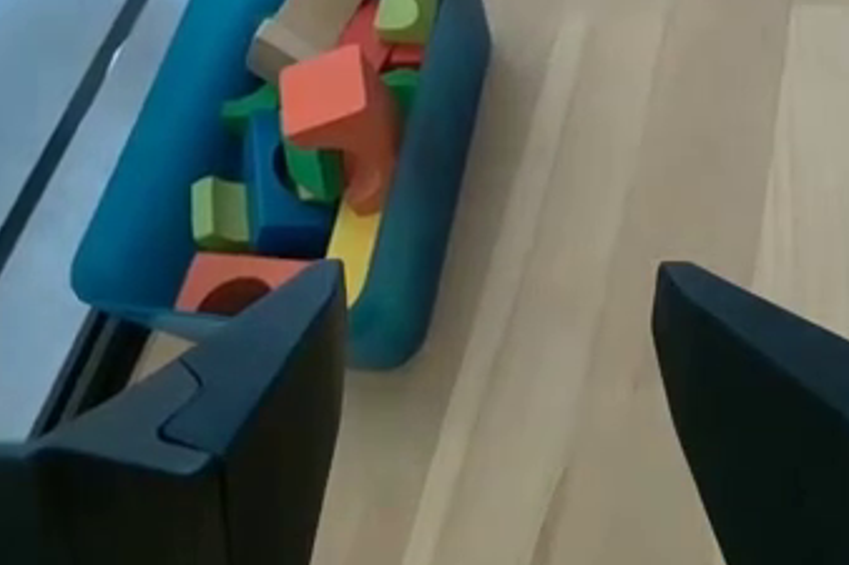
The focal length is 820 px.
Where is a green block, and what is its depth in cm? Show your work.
Pixel: (217, 194)
Opposite edges: (219, 179), (219, 249)
Apparent size = 249 - 179 = 70 px
Real size: about 3.0 cm
Distance = focal length * real size / apparent size = 820 * 3.0 / 70 = 35.1 cm
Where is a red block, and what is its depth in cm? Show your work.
Pixel: (340, 116)
Opposite edges: (315, 148), (394, 105)
Apparent size = sqrt((394 - 315)^2 + (148 - 105)^2) = 90 px
Real size: about 3.0 cm
Distance = focal length * real size / apparent size = 820 * 3.0 / 90 = 27.3 cm
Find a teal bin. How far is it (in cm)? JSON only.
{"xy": [134, 254], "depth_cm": 32.4}
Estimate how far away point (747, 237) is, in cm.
28.5
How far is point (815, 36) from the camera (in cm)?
31.4
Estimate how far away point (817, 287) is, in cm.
26.8
